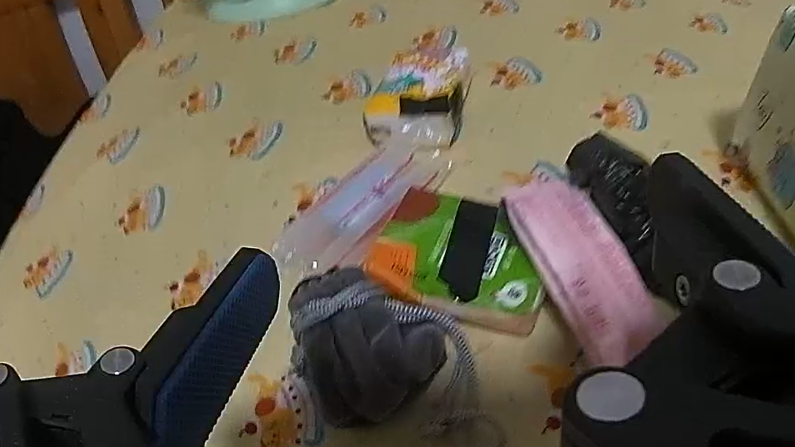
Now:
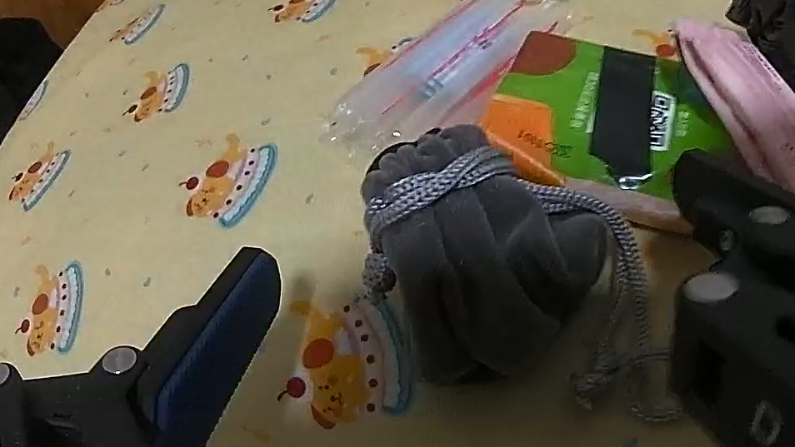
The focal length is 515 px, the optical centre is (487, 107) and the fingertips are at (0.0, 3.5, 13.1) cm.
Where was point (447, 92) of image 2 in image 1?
[351, 232]
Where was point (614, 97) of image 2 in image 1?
[462, 238]
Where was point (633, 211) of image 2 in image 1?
[468, 317]
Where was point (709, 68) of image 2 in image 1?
[525, 224]
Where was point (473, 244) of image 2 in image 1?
[352, 343]
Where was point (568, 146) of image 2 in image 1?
[425, 274]
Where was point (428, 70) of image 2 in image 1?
[339, 214]
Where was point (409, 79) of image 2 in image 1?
[326, 221]
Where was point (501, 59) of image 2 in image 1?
[389, 207]
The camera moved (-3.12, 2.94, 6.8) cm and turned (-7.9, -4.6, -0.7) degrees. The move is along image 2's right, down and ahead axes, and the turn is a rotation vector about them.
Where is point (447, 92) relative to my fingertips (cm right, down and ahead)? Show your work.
Match in image 1: (351, 232)
Lens distortion: too large to triangulate
Estimated depth ≈ 16.3 cm
Right of the camera = (x − centre x) × depth ÷ focal length = (447 − 487) × 16.3 ÷ 515 = -1.3 cm
Down from the camera = (y − centre y) × depth ÷ focal length = (92 − 107) × 16.3 ÷ 515 = -0.5 cm
From the fingertips = (right, down, depth) − fingertips = (-1.3, -0.5, 16.3) − (0.0, 3.5, 13.1) = (-1.3, -4.0, 3.2) cm
Would the fingertips close on that exact spot? no
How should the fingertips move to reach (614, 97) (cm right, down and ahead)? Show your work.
Match in image 1: (462, 238)
Lens distortion: small
Corrected for the turn = (462, 238) rotated by (7.9, 4.6, 0.7) degrees = (502, 164)
Parallax in x = 502 − 614 = -112 px
Pixels from centre = 502 − 487 = 15 px
Depth = (focal length × move right − pixels from centre × move ahead) ÷ parallax = (515 × (-3.12) − 15 × 6.8) ÷ (-112) = (-1606.8 − 102) ÷ (-112) = -1708.8 ÷ (-112) = 15.3 cm
Right of the camera = (x − centre x) × depth ÷ focal length = (614 − 487) × 15.3 ÷ 515 = 3.8 cm
Down from the camera = (y − centre y) × depth ÷ focal length = (97 − 107) × 15.3 ÷ 515 = -0.3 cm
From the fingertips = (right, down, depth) − fingertips = (3.8, -0.3, 15.3) − (0.0, 3.5, 13.1) = (3.8, -3.8, 2.2) cm
Would the fingertips close on that exact spot? no
